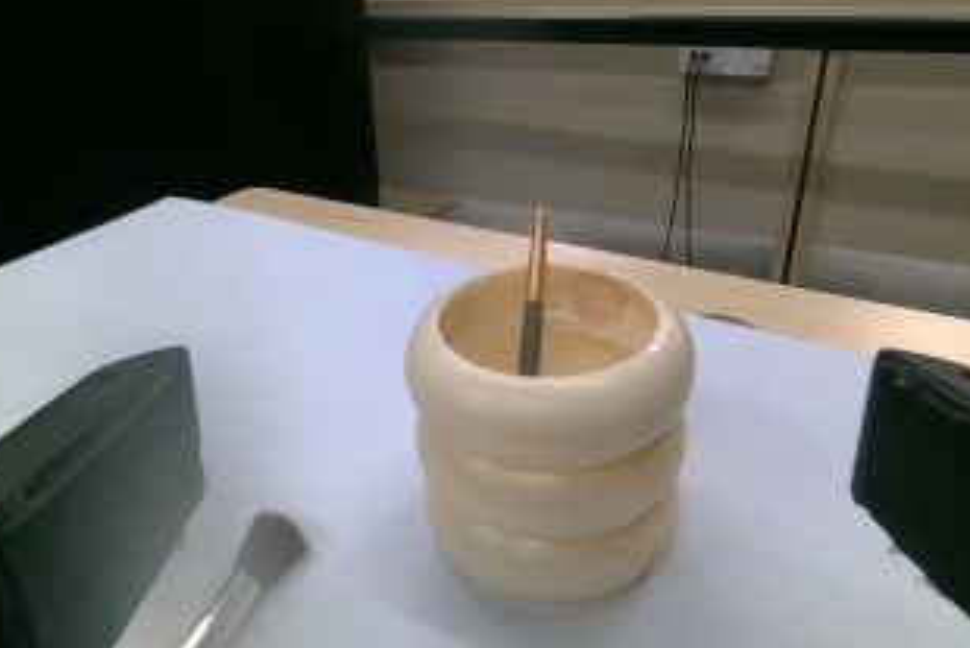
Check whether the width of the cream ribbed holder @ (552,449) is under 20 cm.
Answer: Yep.
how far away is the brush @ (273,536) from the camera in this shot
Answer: Approximately 27.2 cm.
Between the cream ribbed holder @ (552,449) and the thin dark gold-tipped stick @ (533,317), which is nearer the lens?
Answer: The cream ribbed holder is in front.
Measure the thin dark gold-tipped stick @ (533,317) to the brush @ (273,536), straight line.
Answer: About 13.6 cm, straight-line.
